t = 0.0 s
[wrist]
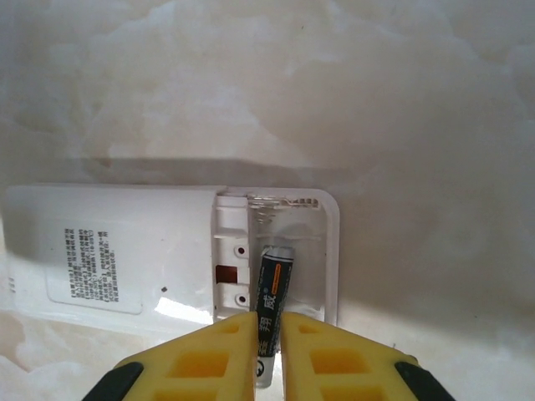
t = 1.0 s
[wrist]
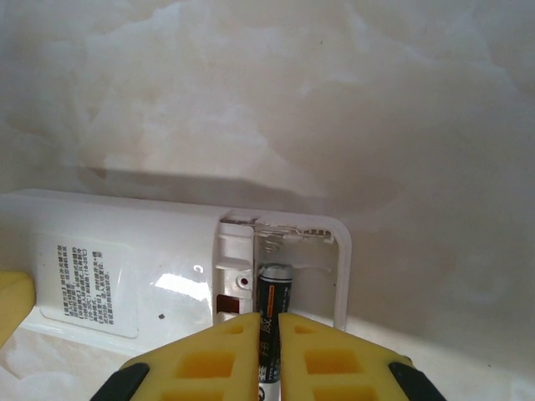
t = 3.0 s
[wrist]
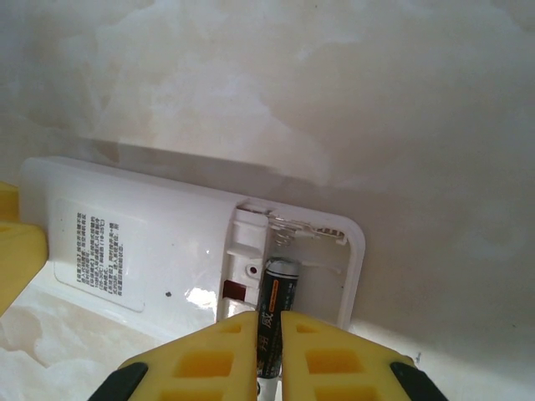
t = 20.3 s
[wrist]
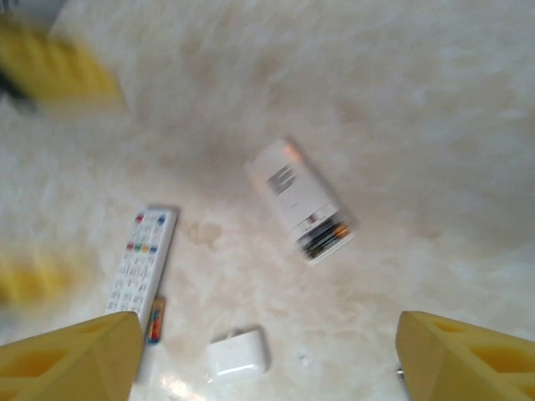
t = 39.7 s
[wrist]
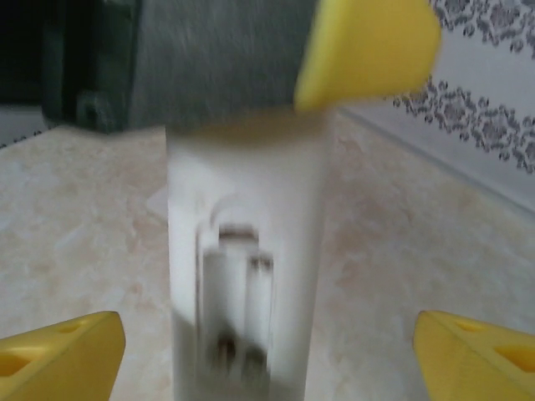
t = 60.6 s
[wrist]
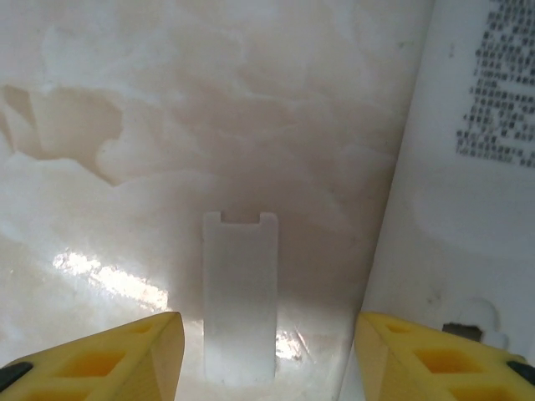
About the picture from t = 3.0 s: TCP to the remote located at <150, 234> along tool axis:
2 centimetres
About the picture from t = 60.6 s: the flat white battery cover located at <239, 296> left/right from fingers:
1 centimetre to the left
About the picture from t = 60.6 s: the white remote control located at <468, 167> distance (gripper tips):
7 centimetres
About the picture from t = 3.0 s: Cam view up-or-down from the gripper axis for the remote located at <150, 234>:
up
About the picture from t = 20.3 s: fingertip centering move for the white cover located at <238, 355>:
3 centimetres to the left, 18 centimetres down
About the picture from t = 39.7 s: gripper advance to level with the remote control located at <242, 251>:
1 centimetre
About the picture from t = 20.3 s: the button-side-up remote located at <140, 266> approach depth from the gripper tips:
21 centimetres
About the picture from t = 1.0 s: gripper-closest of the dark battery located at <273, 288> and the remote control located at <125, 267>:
the dark battery
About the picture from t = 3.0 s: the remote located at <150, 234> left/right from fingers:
4 centimetres to the left
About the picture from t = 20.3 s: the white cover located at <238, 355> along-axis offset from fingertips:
14 centimetres
